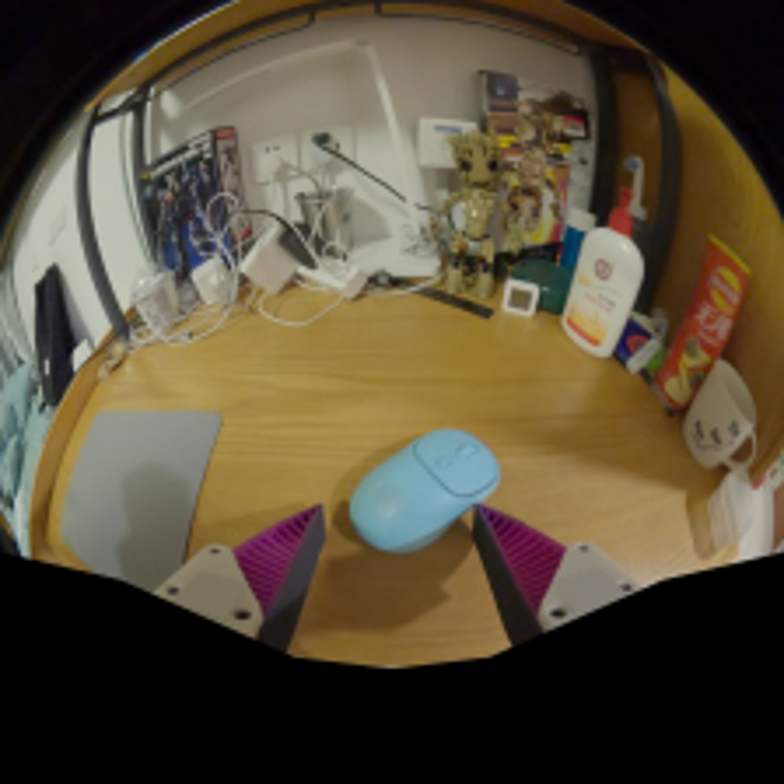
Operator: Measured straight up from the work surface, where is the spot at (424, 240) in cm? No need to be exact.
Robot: It's 5 cm up.
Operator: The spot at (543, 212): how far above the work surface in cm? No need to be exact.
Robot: It's 11 cm up.
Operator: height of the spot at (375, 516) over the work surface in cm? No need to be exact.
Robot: Its height is 4 cm.
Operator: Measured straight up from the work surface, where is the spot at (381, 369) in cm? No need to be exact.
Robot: It's 0 cm up.
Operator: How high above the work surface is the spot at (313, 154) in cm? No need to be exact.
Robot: It's 20 cm up.
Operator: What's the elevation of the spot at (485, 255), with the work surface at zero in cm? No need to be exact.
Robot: It's 6 cm up.
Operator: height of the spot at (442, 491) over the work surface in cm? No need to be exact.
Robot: Its height is 5 cm.
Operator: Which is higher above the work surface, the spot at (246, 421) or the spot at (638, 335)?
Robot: The spot at (638, 335) is higher.
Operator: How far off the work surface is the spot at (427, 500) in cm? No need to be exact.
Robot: It's 5 cm up.
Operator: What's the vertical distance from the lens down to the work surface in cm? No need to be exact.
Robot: The camera is at 21 cm.
